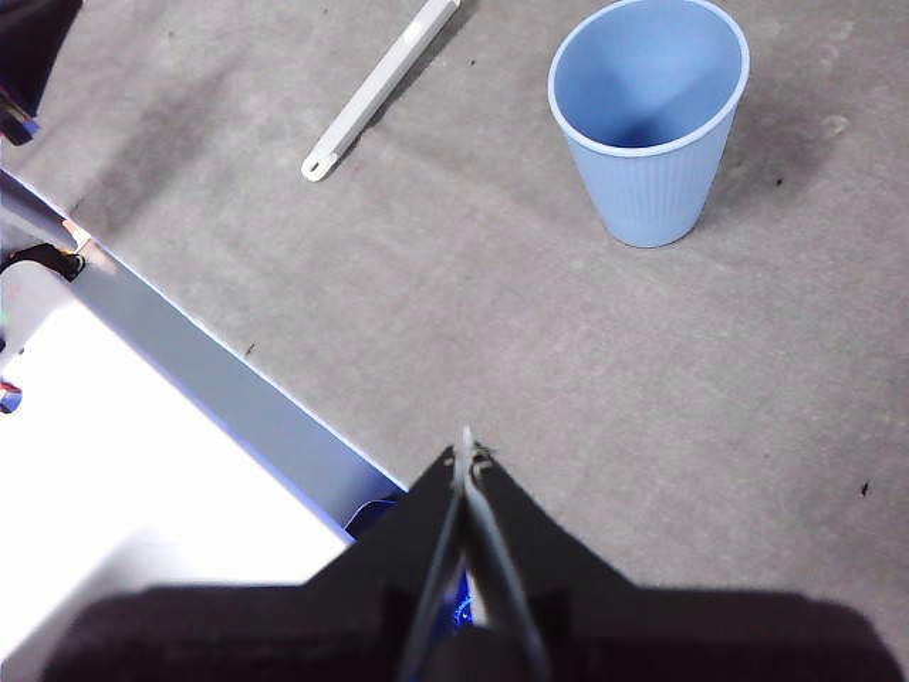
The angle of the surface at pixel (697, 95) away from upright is 8 degrees.
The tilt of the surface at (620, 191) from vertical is 9 degrees.
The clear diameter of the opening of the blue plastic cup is 2.8 inches.
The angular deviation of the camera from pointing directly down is 26 degrees.
